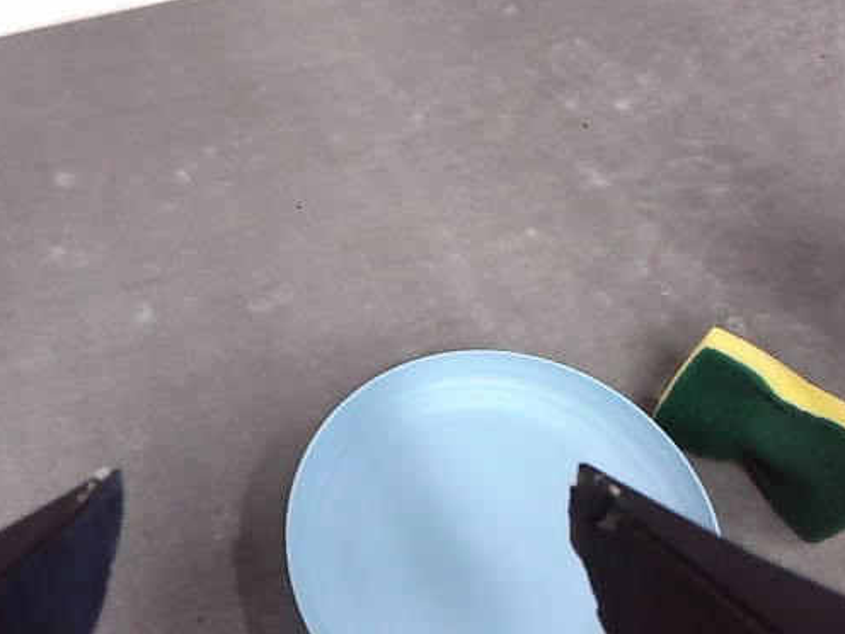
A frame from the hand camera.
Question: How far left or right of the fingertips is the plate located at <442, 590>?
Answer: right 4.5cm

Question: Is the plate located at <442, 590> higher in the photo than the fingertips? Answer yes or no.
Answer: no

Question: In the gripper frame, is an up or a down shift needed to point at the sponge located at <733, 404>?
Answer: down

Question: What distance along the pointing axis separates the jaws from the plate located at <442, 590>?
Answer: 18.8cm

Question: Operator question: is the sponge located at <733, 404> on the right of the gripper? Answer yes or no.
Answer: yes

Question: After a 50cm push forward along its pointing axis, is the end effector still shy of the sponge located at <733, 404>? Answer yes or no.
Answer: no

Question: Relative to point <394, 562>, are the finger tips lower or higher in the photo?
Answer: higher

